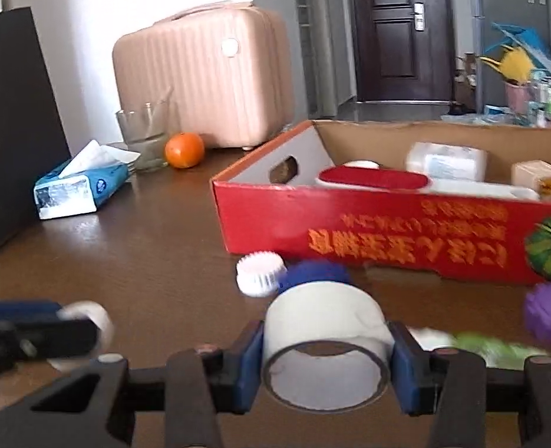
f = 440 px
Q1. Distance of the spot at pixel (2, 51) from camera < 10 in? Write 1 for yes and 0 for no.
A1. 0

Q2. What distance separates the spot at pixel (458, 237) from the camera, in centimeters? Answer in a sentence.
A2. In camera coordinates, the spot at pixel (458, 237) has a depth of 29.3 cm.

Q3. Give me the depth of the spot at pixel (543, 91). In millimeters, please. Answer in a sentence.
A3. Looking through the camera, the spot at pixel (543, 91) is about 1694 mm away.

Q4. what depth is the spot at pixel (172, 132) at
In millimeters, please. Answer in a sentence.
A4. From where the picture was taken, the spot at pixel (172, 132) is about 725 mm away.

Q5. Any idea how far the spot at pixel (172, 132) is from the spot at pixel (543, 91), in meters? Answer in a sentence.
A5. The straight-line distance between the spot at pixel (172, 132) and the spot at pixel (543, 91) is 1.769 m.

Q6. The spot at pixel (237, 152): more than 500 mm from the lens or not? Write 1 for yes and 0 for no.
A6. 1

